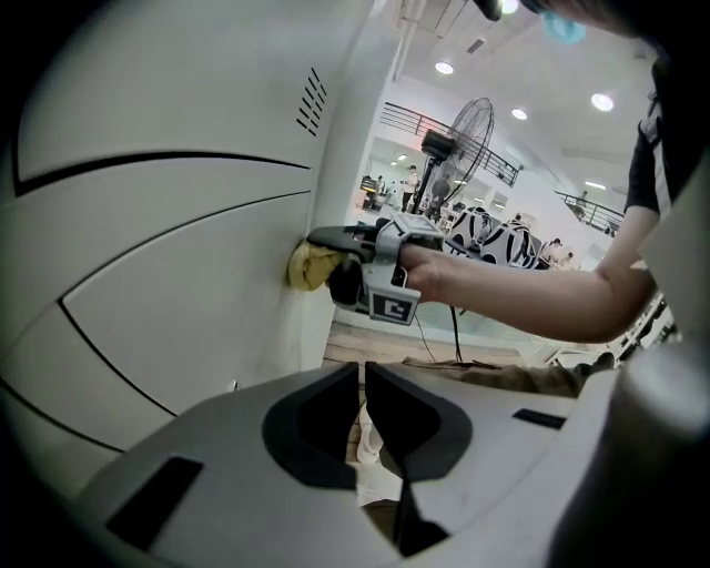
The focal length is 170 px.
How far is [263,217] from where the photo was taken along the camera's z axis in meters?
0.128

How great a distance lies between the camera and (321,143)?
194 mm

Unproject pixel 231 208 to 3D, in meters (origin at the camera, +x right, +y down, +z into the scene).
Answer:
(-0.080, -0.047, 0.085)

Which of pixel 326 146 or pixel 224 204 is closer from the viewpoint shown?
pixel 224 204

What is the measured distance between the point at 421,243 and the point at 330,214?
18.8 centimetres

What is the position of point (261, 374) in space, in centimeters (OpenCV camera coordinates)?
(-13.7, 12.9, 19.9)

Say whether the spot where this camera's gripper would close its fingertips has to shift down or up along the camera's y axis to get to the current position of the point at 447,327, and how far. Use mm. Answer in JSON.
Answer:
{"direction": "down", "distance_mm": 281}

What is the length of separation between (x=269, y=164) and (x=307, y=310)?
1.112 feet

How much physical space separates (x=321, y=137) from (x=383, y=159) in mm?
5419

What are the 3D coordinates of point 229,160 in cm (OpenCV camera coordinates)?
(-7.3, -6.9, 6.7)

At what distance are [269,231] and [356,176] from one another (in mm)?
209

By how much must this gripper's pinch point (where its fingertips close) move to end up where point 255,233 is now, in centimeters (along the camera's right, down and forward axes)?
(-9.4, -9.5, 1.4)

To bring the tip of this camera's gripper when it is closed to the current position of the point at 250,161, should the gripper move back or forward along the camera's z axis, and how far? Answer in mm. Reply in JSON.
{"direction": "back", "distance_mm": 25}

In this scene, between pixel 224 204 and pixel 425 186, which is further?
pixel 425 186

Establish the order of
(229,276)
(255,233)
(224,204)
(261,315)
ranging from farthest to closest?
(261,315), (255,233), (229,276), (224,204)

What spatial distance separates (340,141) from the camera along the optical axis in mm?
233

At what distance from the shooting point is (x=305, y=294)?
374mm

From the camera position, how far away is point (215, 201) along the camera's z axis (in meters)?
0.070

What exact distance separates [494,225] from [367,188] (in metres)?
3.766

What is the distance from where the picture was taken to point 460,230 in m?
1.505

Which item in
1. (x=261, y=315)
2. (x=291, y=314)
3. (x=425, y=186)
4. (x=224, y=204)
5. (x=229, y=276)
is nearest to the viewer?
(x=224, y=204)

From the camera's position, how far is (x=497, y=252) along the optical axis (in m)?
1.118

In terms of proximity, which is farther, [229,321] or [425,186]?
[425,186]

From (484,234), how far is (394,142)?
4665 millimetres

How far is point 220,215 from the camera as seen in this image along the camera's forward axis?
78 millimetres

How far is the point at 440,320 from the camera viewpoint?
1192mm

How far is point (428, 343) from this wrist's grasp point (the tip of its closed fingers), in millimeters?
1152
